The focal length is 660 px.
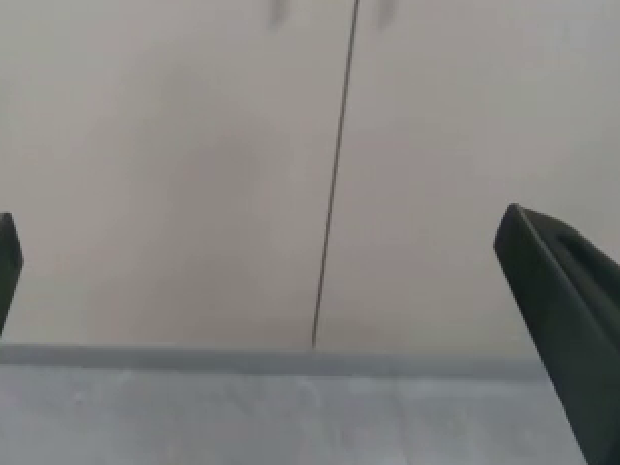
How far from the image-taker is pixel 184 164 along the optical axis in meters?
0.56

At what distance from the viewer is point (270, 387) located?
32.51 inches

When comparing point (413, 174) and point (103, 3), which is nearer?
point (103, 3)

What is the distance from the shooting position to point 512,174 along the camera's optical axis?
59.1 centimetres

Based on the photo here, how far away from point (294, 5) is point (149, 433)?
1.742 feet

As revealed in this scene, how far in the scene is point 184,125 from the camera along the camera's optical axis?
53.7cm

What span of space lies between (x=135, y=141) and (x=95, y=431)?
400 mm

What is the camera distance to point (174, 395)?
80.4cm

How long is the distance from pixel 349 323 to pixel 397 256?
0.351ft

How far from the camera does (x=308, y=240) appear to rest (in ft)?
2.08

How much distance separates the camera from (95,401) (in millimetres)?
779

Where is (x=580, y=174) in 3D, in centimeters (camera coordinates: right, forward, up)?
(22.7, 59.5, 4.9)

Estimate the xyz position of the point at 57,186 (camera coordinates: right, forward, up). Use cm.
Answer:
(-23.1, 56.7, 4.3)

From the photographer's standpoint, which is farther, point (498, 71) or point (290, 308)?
point (290, 308)

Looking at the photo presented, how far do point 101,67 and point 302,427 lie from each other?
1.639 ft

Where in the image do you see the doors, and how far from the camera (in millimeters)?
(135,133), 538 millimeters

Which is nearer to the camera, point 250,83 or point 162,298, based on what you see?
point 250,83

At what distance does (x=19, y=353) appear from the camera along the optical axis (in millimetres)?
782
